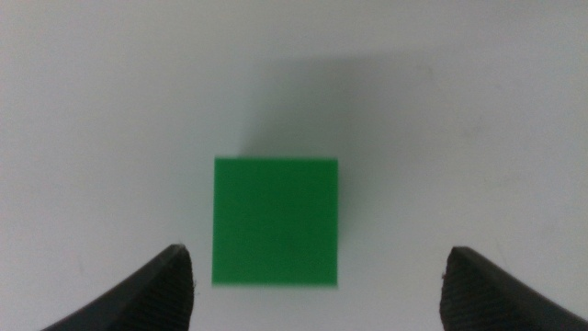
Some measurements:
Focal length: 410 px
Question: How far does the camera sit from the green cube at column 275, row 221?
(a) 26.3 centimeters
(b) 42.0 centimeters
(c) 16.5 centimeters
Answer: c

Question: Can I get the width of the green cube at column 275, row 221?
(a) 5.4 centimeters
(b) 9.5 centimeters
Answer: a

